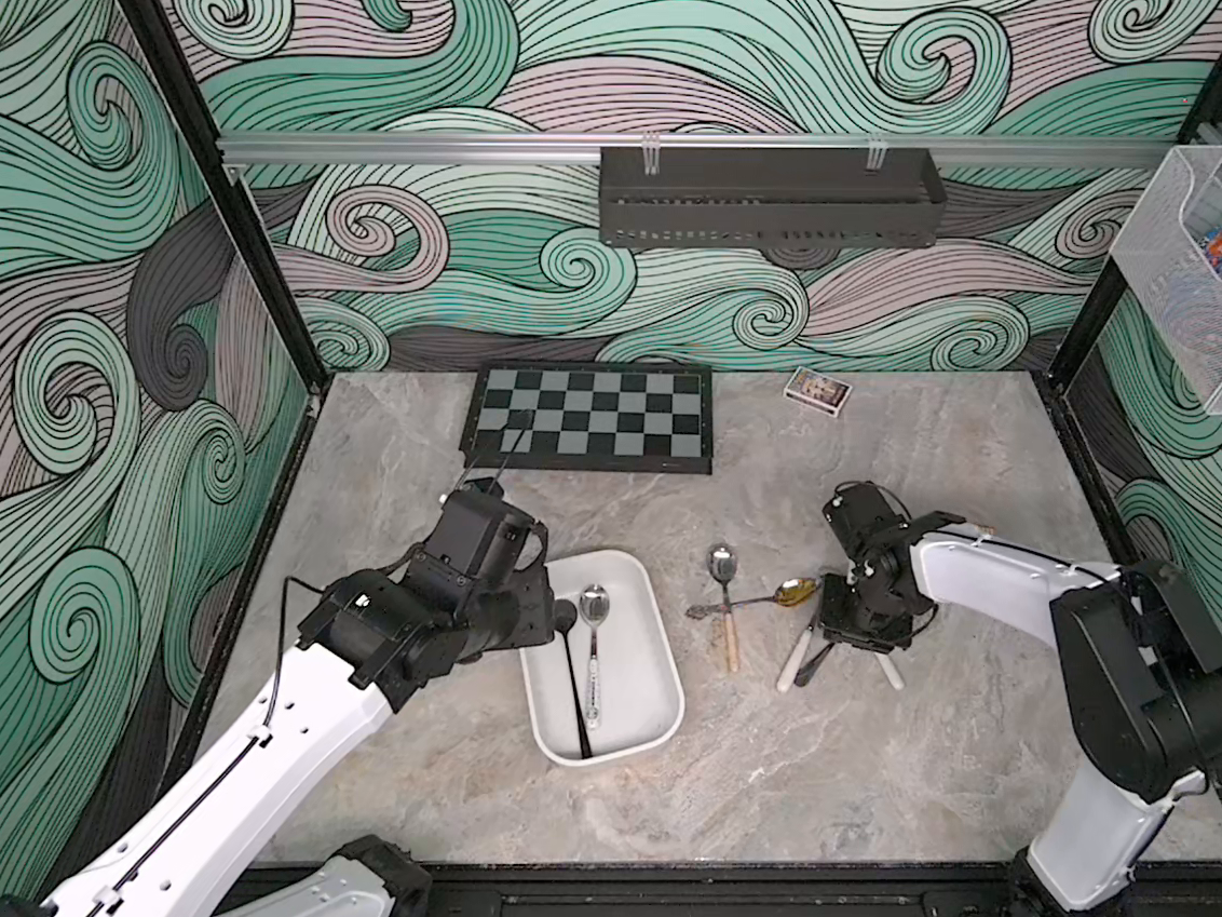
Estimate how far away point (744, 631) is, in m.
0.96
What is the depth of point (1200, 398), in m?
0.83
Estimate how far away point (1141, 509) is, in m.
1.08
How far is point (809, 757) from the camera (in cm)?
86.6
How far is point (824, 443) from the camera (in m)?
1.16
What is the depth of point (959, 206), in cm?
106.7
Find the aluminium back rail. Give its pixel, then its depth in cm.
(700, 143), 95.4 cm
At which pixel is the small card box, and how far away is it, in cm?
(827, 394), 119.9 cm
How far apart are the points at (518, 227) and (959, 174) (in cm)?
59.1
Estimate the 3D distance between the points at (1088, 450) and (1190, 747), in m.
0.82
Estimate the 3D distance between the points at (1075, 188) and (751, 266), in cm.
43.5
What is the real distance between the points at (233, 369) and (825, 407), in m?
0.83
